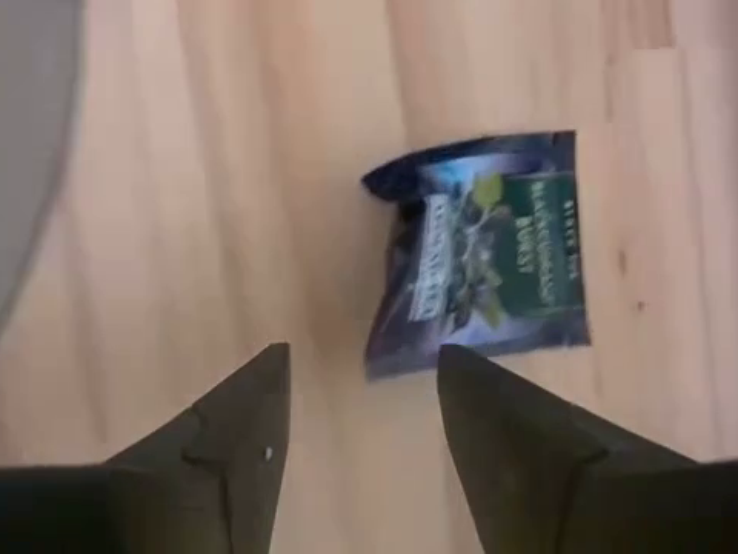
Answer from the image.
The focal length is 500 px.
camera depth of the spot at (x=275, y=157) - 13.4 centimeters
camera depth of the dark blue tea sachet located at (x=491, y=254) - 14.8 centimeters
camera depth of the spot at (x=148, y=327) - 12.7 centimeters
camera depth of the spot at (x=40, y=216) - 11.9 centimeters
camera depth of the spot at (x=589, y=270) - 16.0 centimeters
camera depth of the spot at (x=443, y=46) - 14.5 centimeters
